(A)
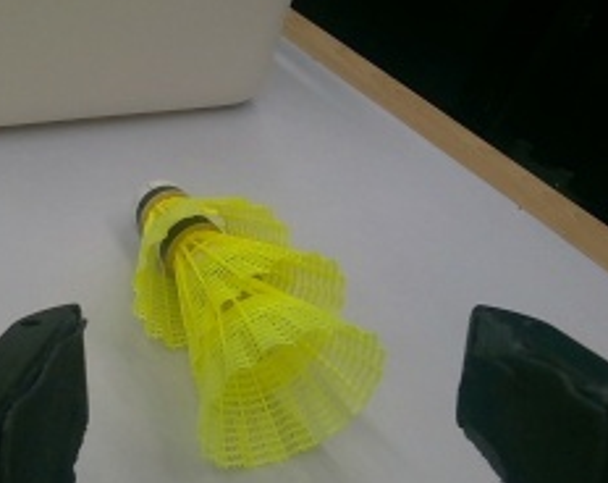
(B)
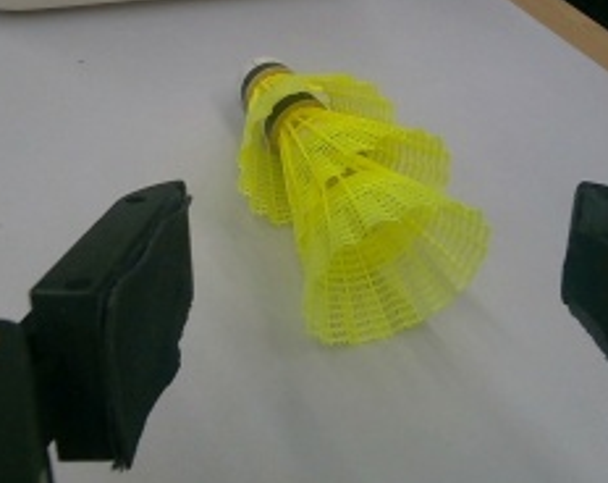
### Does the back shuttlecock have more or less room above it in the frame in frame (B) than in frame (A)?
Less

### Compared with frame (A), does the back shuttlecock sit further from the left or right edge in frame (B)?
Left

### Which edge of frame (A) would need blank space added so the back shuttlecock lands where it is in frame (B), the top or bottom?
Bottom

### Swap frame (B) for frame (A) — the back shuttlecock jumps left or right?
Left

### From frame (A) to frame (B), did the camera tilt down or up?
Down

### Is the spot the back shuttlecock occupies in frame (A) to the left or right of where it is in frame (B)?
Left

